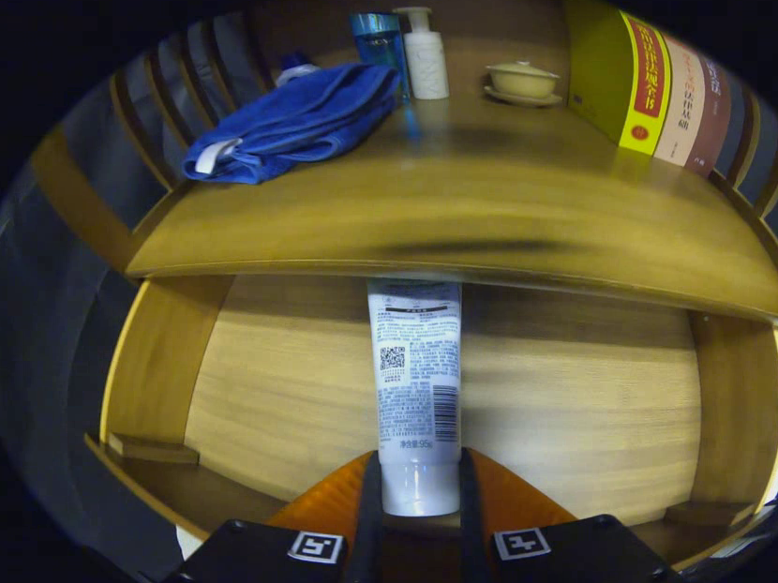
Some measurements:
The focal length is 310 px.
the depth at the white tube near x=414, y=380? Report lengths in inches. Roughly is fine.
~5 inches
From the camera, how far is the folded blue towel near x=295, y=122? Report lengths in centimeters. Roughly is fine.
~15 centimeters
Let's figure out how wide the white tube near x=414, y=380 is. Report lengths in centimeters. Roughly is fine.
~4 centimeters
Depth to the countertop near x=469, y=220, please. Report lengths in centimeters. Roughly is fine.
~14 centimeters
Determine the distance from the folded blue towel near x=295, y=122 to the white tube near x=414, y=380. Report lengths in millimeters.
~218 millimeters
